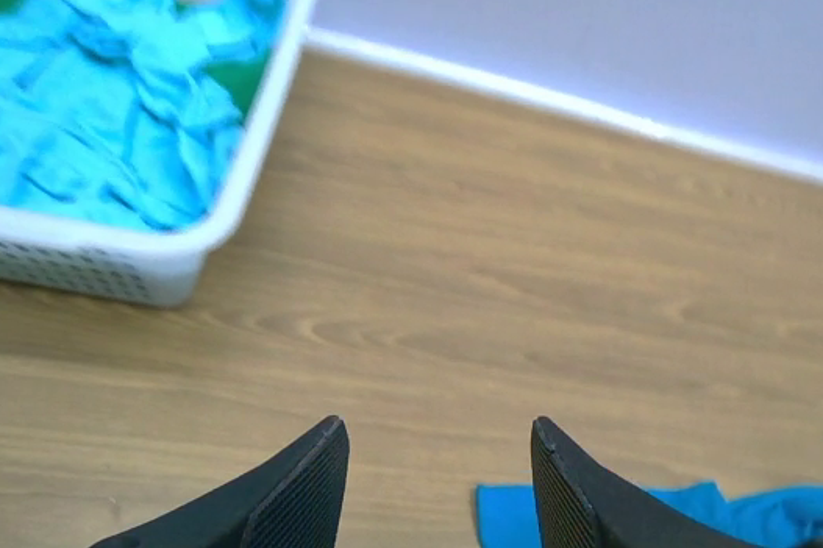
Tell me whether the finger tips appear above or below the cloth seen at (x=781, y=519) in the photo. Above.
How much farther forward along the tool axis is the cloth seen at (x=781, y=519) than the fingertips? 105 mm.
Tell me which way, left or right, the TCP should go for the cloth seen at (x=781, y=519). Right.
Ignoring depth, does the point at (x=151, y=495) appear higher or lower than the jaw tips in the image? Lower.
